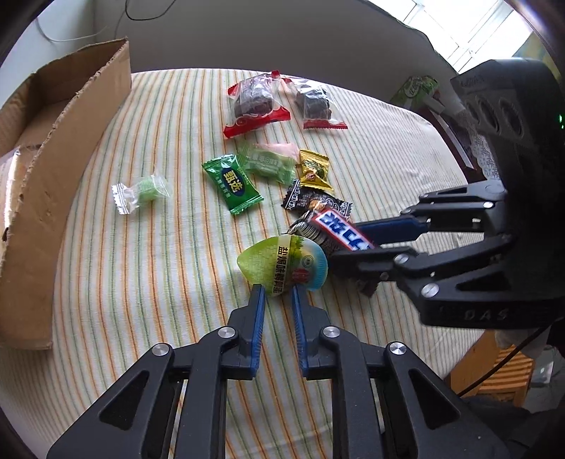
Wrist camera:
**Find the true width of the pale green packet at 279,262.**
3.0 cm.

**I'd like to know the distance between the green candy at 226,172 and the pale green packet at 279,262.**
7.4 cm.

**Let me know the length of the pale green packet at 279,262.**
4.7 cm.

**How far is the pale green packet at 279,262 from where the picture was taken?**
11.4 cm.

